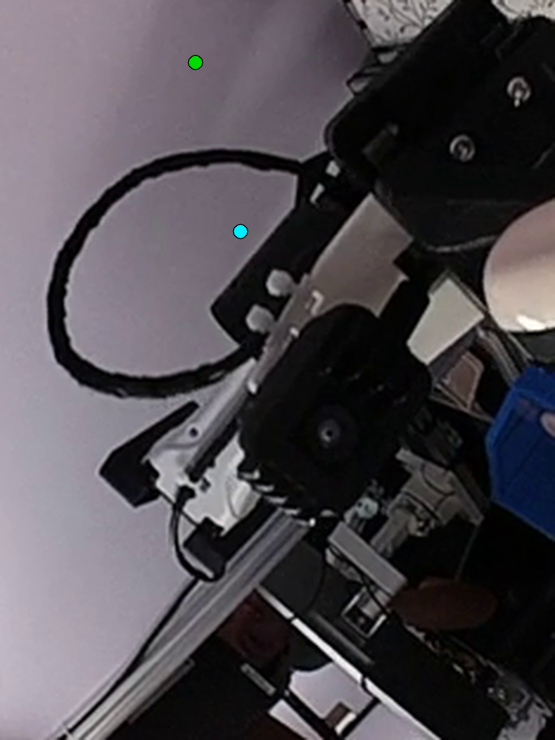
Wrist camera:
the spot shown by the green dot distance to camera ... 26.6 inches.
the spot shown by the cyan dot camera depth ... 29.2 inches.
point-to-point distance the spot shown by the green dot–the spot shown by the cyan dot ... 6.3 inches.
